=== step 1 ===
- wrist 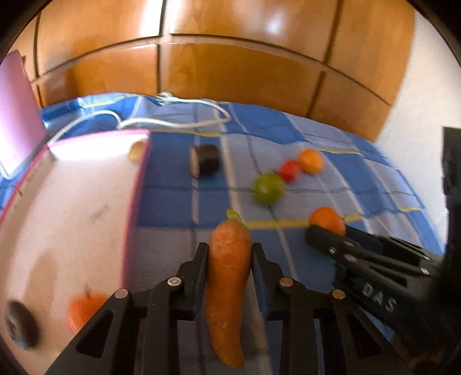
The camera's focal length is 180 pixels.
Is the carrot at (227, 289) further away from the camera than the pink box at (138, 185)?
No.
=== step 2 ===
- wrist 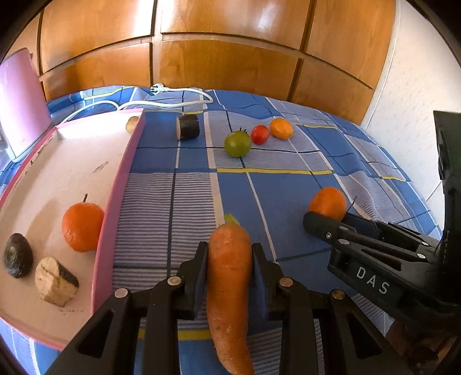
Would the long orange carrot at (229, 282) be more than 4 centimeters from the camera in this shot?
Yes.
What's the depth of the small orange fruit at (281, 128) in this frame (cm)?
Approximately 25.1 centimeters.
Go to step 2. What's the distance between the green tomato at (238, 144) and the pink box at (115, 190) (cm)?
Approximately 14.0 centimeters.
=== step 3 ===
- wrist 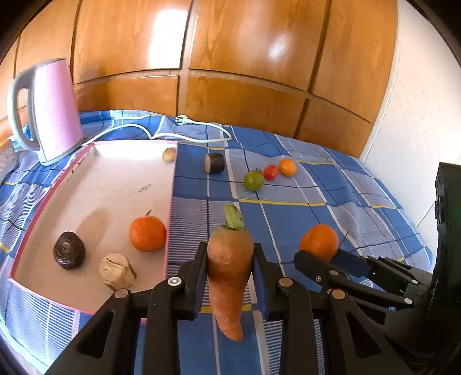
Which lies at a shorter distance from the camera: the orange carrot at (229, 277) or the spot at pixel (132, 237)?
The orange carrot at (229, 277).
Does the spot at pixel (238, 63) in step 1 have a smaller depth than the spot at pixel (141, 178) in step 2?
No.
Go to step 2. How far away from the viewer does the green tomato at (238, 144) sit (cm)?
Approximately 19.8 centimeters.
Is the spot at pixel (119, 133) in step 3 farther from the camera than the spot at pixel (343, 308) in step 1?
Yes.
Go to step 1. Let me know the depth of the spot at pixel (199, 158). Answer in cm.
Approximately 17.4 centimeters.
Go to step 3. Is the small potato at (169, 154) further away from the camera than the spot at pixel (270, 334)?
Yes.
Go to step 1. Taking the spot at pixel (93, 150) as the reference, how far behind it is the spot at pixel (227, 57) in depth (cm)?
Approximately 10.4 centimeters.
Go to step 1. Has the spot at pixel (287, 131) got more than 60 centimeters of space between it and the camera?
No.
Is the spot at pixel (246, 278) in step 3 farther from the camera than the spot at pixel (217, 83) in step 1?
No.
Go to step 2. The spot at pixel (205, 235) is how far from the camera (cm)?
Approximately 13.5 centimeters.
